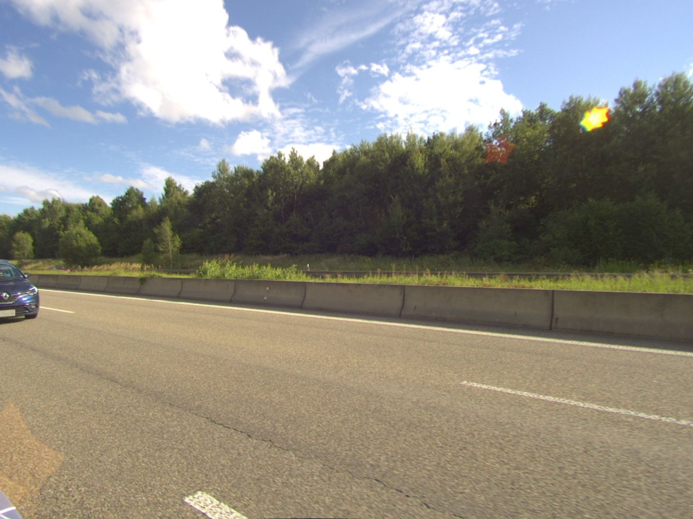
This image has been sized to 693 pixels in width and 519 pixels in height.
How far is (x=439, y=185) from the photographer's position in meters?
47.8

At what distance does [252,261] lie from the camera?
58.7 m

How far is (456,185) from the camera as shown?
157 ft

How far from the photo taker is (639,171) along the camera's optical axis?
42.0 metres

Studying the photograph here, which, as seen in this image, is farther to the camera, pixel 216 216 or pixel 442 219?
pixel 216 216

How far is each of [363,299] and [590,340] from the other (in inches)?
220

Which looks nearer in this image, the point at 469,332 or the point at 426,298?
the point at 469,332

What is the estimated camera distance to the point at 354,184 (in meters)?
60.5

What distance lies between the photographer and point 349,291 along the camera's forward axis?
12.5 m

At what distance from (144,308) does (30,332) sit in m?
5.09

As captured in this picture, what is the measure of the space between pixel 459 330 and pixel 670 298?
3.69 metres

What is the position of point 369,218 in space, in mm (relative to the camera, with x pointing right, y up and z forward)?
(3046, 5351, 58653)

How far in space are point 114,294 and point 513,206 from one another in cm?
4304

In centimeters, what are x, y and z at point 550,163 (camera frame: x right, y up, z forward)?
(1984, 915, 4382)

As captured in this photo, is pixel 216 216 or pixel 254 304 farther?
pixel 216 216

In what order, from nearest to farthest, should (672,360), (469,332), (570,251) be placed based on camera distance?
(672,360)
(469,332)
(570,251)

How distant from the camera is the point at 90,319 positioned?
11.3 meters

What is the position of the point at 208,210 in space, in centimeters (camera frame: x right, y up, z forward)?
(-2533, 871, 7745)

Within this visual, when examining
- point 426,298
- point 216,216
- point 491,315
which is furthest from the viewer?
point 216,216

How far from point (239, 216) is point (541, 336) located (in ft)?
219

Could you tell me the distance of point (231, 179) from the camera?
2930 inches

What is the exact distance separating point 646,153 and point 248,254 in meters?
48.2

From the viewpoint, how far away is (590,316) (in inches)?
350
